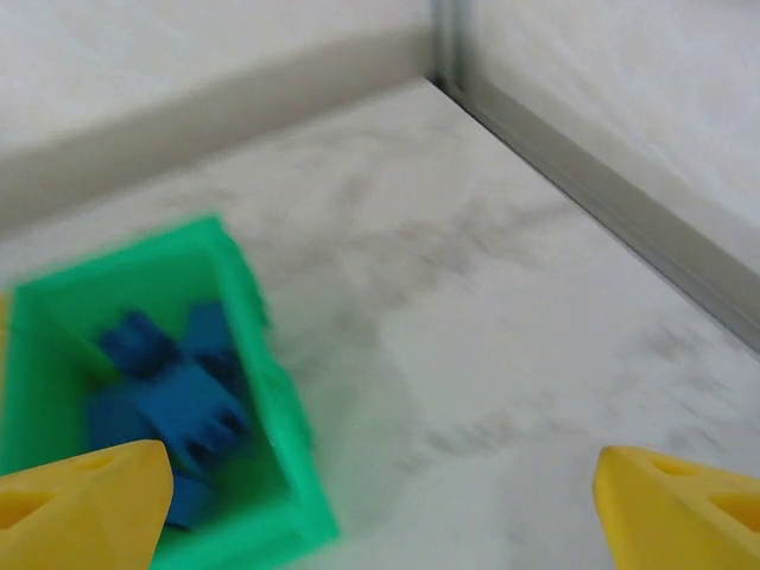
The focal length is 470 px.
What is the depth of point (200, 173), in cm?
43.1
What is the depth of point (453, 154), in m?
0.402
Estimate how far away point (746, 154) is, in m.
0.268
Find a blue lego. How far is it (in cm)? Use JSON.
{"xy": [138, 347], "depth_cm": 25.6}
